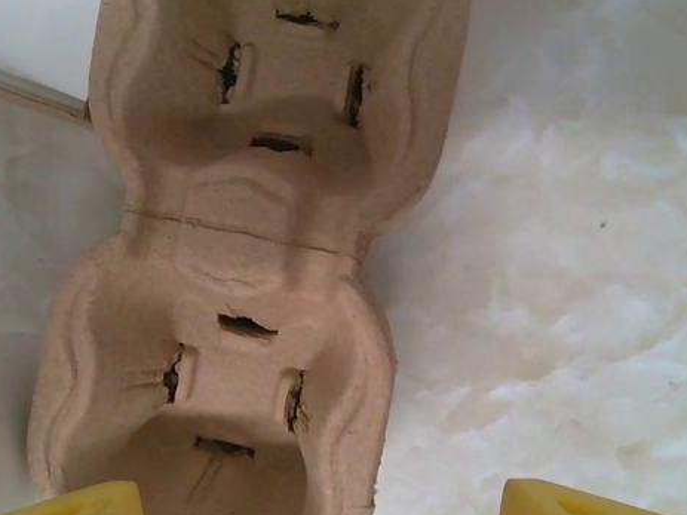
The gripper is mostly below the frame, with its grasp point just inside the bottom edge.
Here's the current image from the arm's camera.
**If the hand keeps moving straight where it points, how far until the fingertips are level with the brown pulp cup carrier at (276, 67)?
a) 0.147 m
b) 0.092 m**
a)

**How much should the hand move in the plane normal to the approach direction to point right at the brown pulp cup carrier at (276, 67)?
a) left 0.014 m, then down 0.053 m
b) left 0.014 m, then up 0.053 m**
b)

